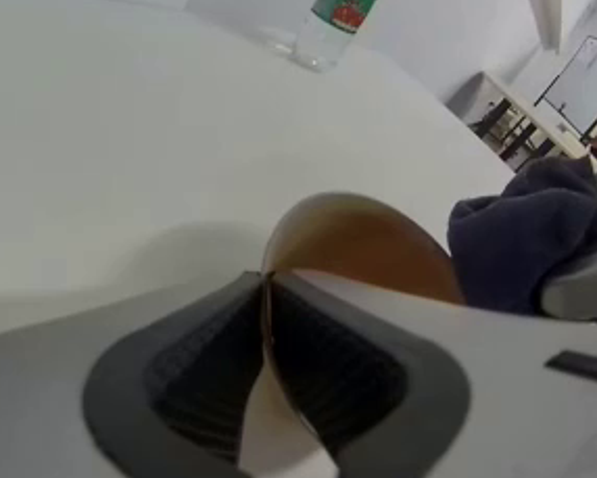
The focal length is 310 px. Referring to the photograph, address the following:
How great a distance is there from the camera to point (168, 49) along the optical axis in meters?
0.23

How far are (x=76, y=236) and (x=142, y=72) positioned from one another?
0.500 ft

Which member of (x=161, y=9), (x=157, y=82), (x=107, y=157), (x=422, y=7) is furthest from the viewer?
(x=422, y=7)

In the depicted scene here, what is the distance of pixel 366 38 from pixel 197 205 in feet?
2.83

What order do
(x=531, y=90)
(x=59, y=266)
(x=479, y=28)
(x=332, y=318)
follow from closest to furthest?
(x=332, y=318), (x=59, y=266), (x=479, y=28), (x=531, y=90)

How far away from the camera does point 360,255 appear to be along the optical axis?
16.9cm

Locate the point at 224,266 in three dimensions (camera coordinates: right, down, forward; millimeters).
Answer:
(-39, 16, 172)

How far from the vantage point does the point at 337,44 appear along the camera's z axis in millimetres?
325

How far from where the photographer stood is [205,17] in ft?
1.01

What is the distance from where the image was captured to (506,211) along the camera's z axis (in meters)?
0.13

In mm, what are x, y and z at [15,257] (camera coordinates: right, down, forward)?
(-120, 18, 110)

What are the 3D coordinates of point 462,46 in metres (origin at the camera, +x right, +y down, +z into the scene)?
(0.814, -0.827, 1.224)

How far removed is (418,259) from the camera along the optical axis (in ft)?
0.56

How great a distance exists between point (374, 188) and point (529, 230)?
171 mm

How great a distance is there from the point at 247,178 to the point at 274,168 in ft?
0.09

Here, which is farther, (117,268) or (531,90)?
(531,90)

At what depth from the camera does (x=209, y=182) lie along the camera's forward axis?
0.19m

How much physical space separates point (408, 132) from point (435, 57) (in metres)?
1.05

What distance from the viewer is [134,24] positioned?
0.743 feet

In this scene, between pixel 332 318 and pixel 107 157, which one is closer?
pixel 332 318

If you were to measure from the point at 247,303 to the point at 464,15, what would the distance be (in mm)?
1461

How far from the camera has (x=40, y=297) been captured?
0.11 m

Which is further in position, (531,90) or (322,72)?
(531,90)
